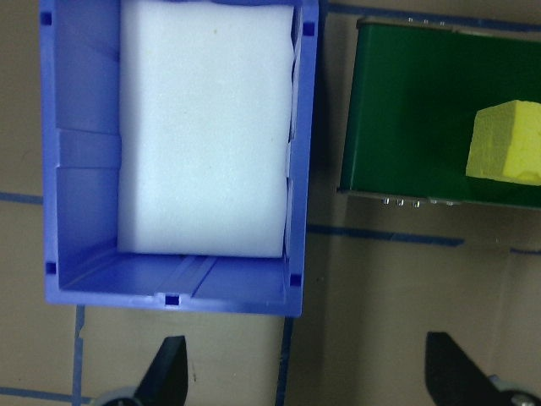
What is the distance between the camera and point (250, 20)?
0.383 meters

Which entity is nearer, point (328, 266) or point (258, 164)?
point (258, 164)

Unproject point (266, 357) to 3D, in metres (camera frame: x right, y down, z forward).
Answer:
(-0.008, 0.177, 0.449)

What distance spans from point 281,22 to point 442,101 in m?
0.171

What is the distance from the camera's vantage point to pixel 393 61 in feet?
1.143

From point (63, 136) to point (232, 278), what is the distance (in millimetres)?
178

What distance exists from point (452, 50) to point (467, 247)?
0.210m

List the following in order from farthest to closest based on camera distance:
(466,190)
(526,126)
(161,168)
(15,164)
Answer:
(15,164) → (161,168) → (466,190) → (526,126)

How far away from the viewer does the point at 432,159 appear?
0.355 m

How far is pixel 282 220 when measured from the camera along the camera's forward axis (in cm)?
40.1

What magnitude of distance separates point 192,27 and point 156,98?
0.254 feet

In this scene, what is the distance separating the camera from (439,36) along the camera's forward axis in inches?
13.58

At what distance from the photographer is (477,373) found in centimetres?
11.4

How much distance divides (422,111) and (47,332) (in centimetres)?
46.9

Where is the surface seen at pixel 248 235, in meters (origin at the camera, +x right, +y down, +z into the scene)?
(-0.026, 0.033, 0.401)

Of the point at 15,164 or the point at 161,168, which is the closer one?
the point at 161,168

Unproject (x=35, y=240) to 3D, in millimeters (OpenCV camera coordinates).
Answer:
(-270, 42, 441)

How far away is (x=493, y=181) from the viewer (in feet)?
1.168

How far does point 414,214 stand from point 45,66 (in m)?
0.369

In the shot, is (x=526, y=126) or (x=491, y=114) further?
(x=491, y=114)

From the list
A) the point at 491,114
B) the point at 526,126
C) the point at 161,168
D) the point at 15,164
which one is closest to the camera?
the point at 526,126

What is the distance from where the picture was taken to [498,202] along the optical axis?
35.8cm

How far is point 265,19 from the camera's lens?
0.382 meters
